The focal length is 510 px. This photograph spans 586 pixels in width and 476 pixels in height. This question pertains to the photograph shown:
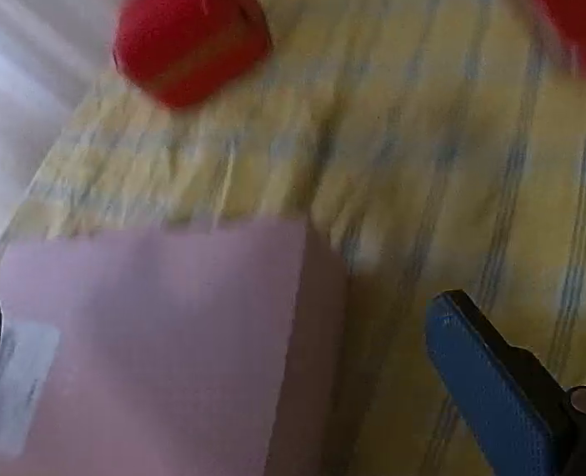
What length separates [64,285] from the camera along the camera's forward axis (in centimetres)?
19.6

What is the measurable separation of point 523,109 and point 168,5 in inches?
7.00

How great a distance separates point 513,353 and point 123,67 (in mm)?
244

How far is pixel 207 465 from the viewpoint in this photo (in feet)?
0.438

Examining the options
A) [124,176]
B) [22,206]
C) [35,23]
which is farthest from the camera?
[35,23]

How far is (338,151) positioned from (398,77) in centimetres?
4.4

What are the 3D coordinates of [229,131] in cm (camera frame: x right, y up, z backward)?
(-3.2, 5.5, -25.7)

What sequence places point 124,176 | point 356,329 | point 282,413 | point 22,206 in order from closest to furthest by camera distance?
point 282,413 < point 356,329 < point 124,176 < point 22,206

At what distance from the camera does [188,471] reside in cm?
13.5

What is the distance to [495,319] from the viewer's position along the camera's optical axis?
0.154 metres

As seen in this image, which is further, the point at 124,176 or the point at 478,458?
the point at 124,176

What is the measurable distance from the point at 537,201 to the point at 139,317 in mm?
141

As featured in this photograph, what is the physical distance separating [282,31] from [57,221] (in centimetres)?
18.8

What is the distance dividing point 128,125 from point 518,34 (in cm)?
24.1

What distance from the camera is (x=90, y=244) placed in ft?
0.660

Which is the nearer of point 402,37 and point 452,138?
point 452,138

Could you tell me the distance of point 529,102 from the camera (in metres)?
0.179

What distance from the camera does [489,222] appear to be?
0.169 meters

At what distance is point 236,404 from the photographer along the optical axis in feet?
0.457

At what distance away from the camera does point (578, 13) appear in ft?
0.506

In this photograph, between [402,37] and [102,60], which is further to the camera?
[102,60]

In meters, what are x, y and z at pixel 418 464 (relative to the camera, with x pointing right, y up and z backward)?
(0.040, -0.071, -0.145)

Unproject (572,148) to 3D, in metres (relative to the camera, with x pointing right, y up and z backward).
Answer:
(0.101, 0.026, -0.162)
